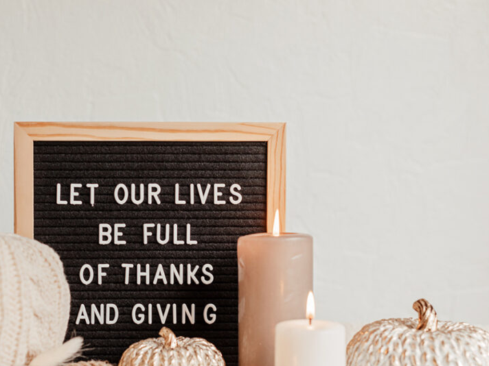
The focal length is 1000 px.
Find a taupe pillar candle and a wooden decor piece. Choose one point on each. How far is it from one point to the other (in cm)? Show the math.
Taupe pillar candle: at (269, 295), depth ≈ 89.4 cm
Wooden decor piece: at (148, 221), depth ≈ 100.8 cm
Gap across the image ≈ 13.0 cm
Depth gap = 100.8 - 89.4 = 11.4 cm
Straight-line distance = sqrt(gap across the image^2 + depth gap^2) = sqrt(13.0^2 + 11.4^2) = 17.3 cm
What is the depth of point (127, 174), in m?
1.011
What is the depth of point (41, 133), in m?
1.000
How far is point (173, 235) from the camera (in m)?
1.007
